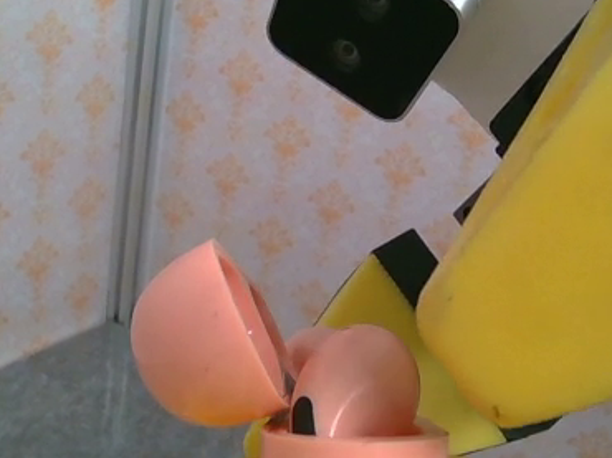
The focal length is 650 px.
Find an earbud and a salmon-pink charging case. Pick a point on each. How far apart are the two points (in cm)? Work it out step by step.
Earbud: pixel (359, 381), depth ≈ 7.7 cm
Salmon-pink charging case: pixel (205, 336), depth ≈ 7.6 cm
Offset in the image plane ≈ 1.9 cm
Depth offset = 7.7 − 7.6 = 0.1 cm
Total distance = √(offset in the image plane² + depth offset²) = √(1.9² + 0.1²) = 1.9 cm
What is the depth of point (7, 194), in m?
0.681
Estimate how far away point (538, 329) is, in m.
0.059
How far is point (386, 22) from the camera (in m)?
0.148
